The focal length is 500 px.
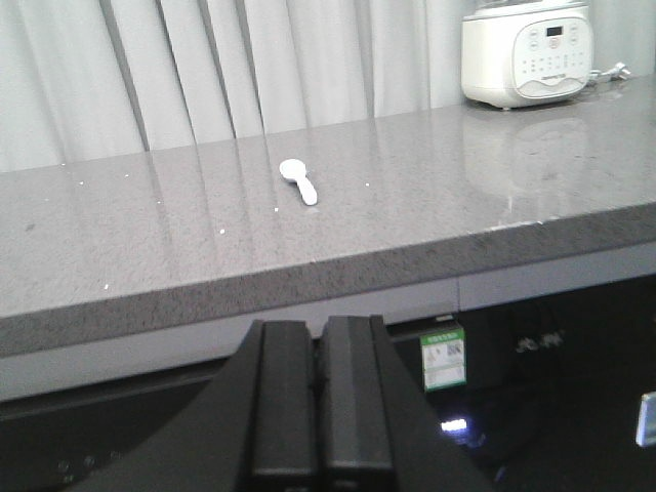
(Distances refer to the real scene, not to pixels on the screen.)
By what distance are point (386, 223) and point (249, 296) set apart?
0.160 m

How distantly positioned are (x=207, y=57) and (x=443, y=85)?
48.7 cm

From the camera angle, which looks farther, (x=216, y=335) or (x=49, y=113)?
(x=49, y=113)

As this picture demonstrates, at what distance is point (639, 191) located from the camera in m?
0.517

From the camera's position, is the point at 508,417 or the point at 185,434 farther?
the point at 508,417

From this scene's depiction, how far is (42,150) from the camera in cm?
103.1

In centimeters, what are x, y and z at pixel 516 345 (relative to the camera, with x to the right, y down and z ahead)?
(21.3, 12.8, 54.4)

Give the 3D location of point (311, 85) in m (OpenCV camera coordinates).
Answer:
(-0.011, -0.293, 1.063)

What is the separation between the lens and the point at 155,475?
0.066 metres

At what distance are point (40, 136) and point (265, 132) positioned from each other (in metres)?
0.448

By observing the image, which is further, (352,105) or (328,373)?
(352,105)

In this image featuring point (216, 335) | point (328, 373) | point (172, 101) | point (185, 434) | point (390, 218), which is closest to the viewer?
point (185, 434)

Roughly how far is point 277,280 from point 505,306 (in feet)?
0.789

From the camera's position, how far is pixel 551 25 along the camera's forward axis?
0.871m

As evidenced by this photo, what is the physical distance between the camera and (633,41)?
1099mm

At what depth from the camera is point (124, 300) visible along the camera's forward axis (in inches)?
17.92

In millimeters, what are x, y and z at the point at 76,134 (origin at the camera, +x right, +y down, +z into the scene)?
(-488, -185, 1042)

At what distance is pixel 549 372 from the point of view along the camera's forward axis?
56.3cm

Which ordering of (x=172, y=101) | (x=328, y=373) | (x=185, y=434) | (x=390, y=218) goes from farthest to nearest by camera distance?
(x=172, y=101) > (x=390, y=218) > (x=328, y=373) > (x=185, y=434)

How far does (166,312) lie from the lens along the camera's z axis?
0.465 metres

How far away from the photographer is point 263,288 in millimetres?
470

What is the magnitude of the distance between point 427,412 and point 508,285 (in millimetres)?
463

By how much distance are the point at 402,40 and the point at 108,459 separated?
89.4 cm
